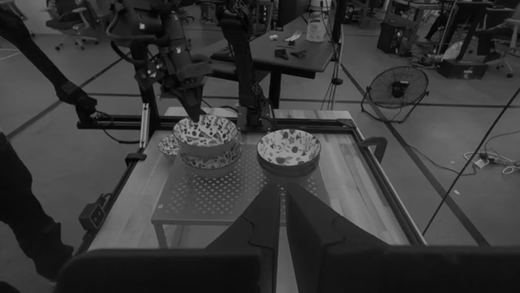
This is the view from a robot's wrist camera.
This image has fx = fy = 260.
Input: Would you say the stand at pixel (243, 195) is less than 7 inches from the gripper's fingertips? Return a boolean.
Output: false
